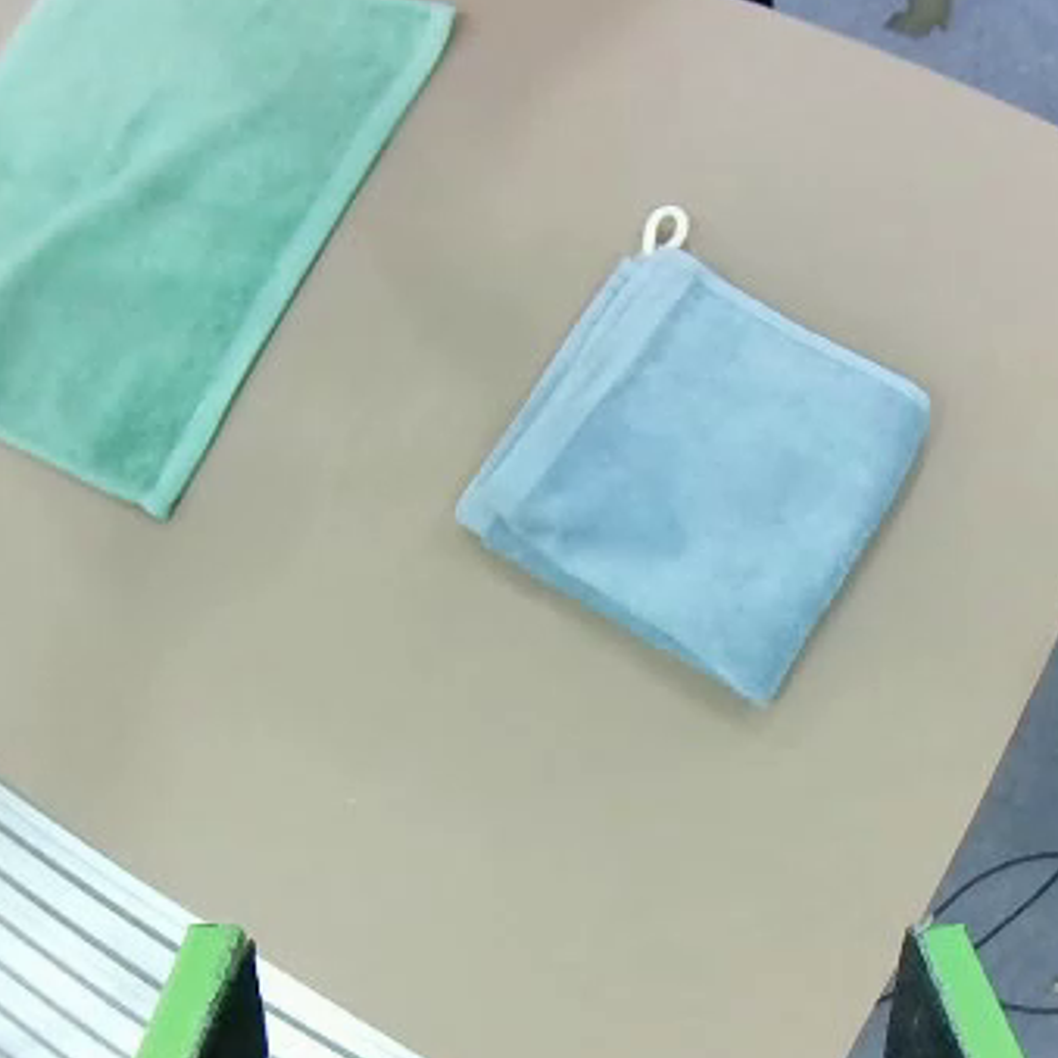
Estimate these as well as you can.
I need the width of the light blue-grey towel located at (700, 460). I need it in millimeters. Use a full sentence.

Measured across, the light blue-grey towel located at (700, 460) comes to 179 mm.

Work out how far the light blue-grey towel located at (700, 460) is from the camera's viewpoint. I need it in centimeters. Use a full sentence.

The z-distance from the camera to the light blue-grey towel located at (700, 460) is 53.8 cm.

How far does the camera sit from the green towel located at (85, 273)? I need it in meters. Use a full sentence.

The estimated depth of the green towel located at (85, 273) from the camera is 0.622 m.

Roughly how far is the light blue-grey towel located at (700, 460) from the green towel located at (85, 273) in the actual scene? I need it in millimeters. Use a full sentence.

The distance from the light blue-grey towel located at (700, 460) to the green towel located at (85, 273) is 394 mm.

